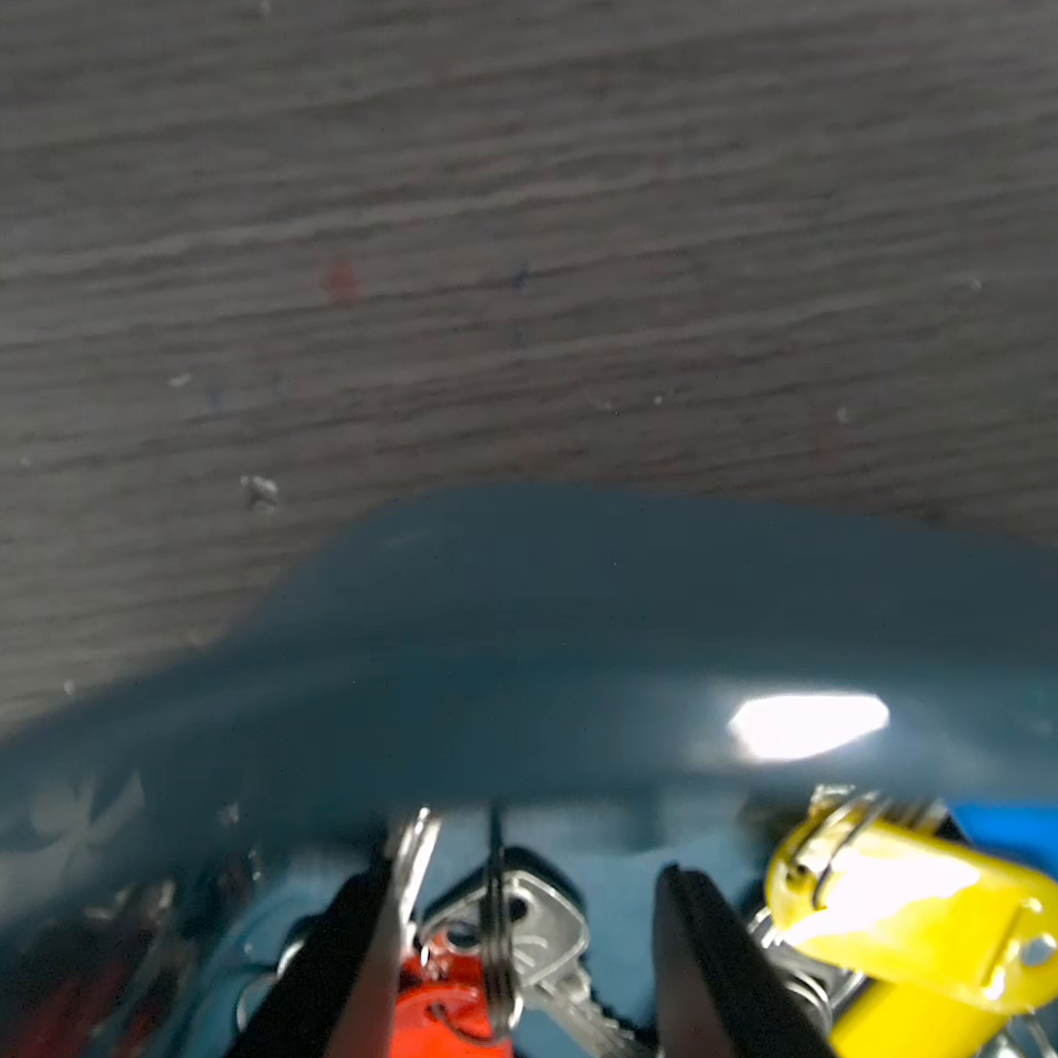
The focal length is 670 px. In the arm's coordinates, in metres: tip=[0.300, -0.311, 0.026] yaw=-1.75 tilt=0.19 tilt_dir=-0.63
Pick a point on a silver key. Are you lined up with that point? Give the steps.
Silver key: pixel (538, 935)
Going straight down, the gripper lands at: (506, 871)
Offset right in the picture ~ 0.005 m
Offset up in the picture ~ -0.012 m
Picture right, in the arm's axes = (cos(yaw), sin(yaw)) = (cos(-1.75), sin(-1.75)) = (-0.178, -0.984)
Picture up, in the arm's axes = (-sin(yaw), cos(yaw)) = (0.984, -0.178)
Move = offset right * picture right + offset up * picture up = 0.005 * (-0.178, -0.984) + (-0.012) * (0.984, -0.178) = (-0.013, -0.003) m
Goal = tip + move = (0.300, -0.311) + (-0.013, -0.003) = (0.287, -0.314) m
Distance to move = sqrt((-0.013)**2 + (-0.003)**2) = 0.013 m
Lined up (within 0.02 m)? 0.013 < 0.02, so yes
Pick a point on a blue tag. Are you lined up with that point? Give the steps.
Blue tag: pixel (1041, 842)
Going straight down, the gripper lands at: (506, 871)
Offset right in the picture ~ 0.077 m
Offset up in the picture ~ 0.008 m
Picture right, in the arm's axes = (cos(yaw), sin(yaw)) = (cos(-1.75), sin(-1.75)) = (-0.178, -0.984)
Picture up, in the arm's axes = (-sin(yaw), cos(yaw)) = (0.984, -0.178)
Move = offset right * picture right + offset up * picture up = 0.077 * (-0.178, -0.984) + 0.008 * (0.984, -0.178) = (-0.006, -0.077) m
Goal = tip + move = (0.300, -0.311) + (-0.006, -0.077) = (0.294, -0.388) m
Distance to move = sqrt((-0.006)**2 + (-0.077)**2) = 0.077 m
Lined up (within 0.02 m)? 0.077 >= 0.02, so no
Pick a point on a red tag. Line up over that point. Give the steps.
Red tag: pixel (450, 1056)
Going straight down, the gripper lands at: (506, 871)
Offset right in the picture ~ -0.009 m
Offset up in the picture ~ -0.028 m
Picture right, in the arm's axes = (cos(yaw), sin(yaw)) = (cos(-1.75), sin(-1.75)) = (-0.178, -0.984)
Picture up, in the arm's axes = (-sin(yaw), cos(yaw)) = (0.984, -0.178)
Move = offset right * picture right + offset up * picture up = -0.009 * (-0.178, -0.984) + (-0.028) * (0.984, -0.178) = (-0.026, 0.014) m
Goal = tip + move = (0.300, -0.311) + (-0.026, 0.014) = (0.274, -0.297) m
Distance to move = sqrt((-0.026)**2 + 0.014**2) = 0.030 m
Already lined up (within 0.02 m)? 0.030 >= 0.02, so no
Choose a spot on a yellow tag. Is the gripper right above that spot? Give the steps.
Yellow tag: pixel (915, 925)
Going straight down, the gripper lands at: (506, 871)
Offset right in the picture ~ 0.059 m
Offset up in the picture ~ -0.004 m
Picture right, in the arm's axes = (cos(yaw), sin(yaw)) = (cos(-1.75), sin(-1.75)) = (-0.178, -0.984)
Picture up, in the arm's axes = (-sin(yaw), cos(yaw)) = (0.984, -0.178)
Move = offset right * picture right + offset up * picture up = 0.059 * (-0.178, -0.984) + (-0.004) * (0.984, -0.178) = (-0.014, -0.057) m
Goal = tip + move = (0.300, -0.311) + (-0.014, -0.057) = (0.286, -0.368) m
Distance to move = sqrt((-0.014)**2 + (-0.057)**2) = 0.059 m
Lined up (within 0.02 m)? 0.059 >= 0.02, so no
